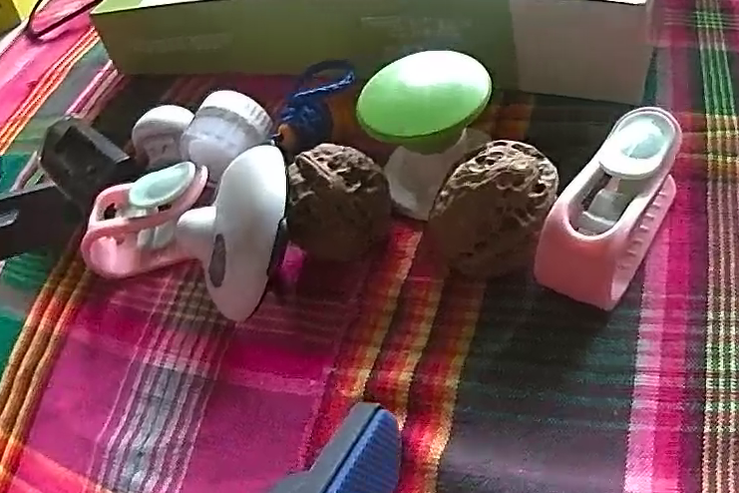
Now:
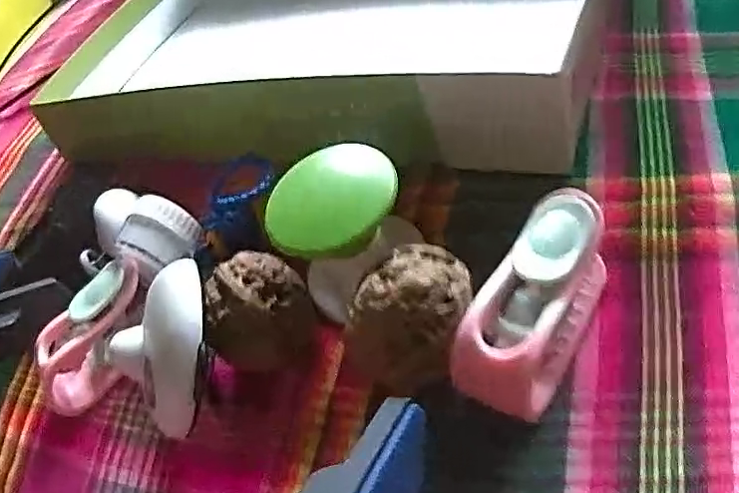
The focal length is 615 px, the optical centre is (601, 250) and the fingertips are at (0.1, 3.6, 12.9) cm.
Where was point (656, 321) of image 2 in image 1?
[721, 234]
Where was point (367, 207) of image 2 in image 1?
[464, 99]
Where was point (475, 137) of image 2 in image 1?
[555, 60]
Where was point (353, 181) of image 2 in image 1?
[449, 77]
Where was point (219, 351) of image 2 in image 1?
[295, 234]
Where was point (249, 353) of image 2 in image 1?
[326, 238]
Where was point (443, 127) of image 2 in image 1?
[525, 48]
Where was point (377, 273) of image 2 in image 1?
[472, 160]
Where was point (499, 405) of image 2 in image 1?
[575, 293]
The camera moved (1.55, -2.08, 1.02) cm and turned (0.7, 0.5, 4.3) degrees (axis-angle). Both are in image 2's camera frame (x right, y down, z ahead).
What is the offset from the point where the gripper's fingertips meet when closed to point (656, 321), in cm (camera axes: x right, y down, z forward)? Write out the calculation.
Match in image 1: (721, 234)
Lens distortion: small
With the camera's turn undone = (721, 234) rotated by (-0.7, -0.5, -4.3) degrees = (714, 233)
Parallax in y = 233 - 321 = -88 px
Pixels from centre = 233 - 250 = -17 px
Depth = (focal length · move down - pixels from centre · move ahead) / parallax = (615 · (-2.08) - (-17) · 1.02) / (-88) = (-1279.2 - (-17.34)) / (-88) = -1261.86 / (-88) = 14.3 cm
Right of the camera = (x - centre x) · depth / focal length = (656 - 601) · 14.3 / 615 = 1.3 cm
Down from the camera = (y - centre y) · depth / focal length = (321 - 250) · 14.3 / 615 = 1.7 cm
Offset = (right, down, depth) - fingertips = (1.3, 1.7, 14.3) - (0.1, 3.6, 12.9) = (1.2, -1.9, 1.4) cm
If I closed now, would that point be between the fingertips? no
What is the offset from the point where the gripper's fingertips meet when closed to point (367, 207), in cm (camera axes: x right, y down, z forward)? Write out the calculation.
Match in image 1: (464, 99)
Lens distortion: small
With the camera's turn undone = (464, 99) rotated by (-0.7, -0.5, -4.3) degrees = (448, 118)
Parallax in y = 118 - 207 = -89 px
Pixels from centre = 118 - 250 = -132 px
Depth = (focal length · move down - pixels from centre · move ahead) / parallax = (615 · (-2.08) - (-132) · 1.02) / (-89) = (-1279.2 - (-134.64)) / (-89) = -1144.56 / (-89) = 12.9 cm
Right of the camera ≈ -5.1 cm
Down from the camera ≈ -1.0 cm
Offset = (right, down, depth) - fingertips = (-5.1, -1.0, 12.9) - (0.1, 3.6, 12.9) = (-5.2, -4.6, 0.0) cm
If I closed now, would that point be between the fingertips? no
